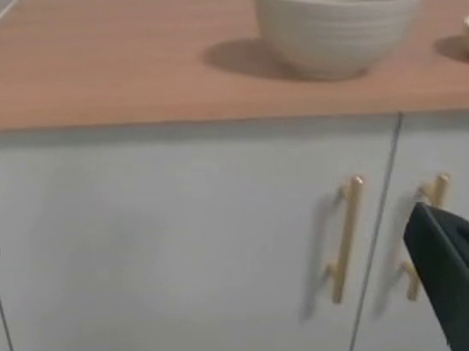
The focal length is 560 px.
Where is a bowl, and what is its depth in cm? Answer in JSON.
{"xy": [336, 21], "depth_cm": 44.8}
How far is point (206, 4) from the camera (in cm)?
81.4
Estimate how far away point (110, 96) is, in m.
0.489
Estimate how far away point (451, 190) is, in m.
0.546
